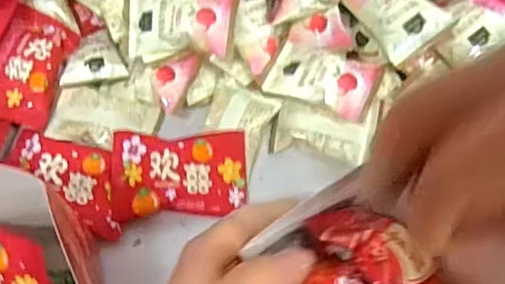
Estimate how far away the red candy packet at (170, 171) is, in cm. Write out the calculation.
Edges: (111, 177), (247, 177)
Physical size ≈ 8.2 cm
Size in the image = 247 - 111 = 136 px
Focal length ≈ 570 px
Distance = focal length * physical size / size in the image = 570 * 8.2 / 136 = 34.4 cm
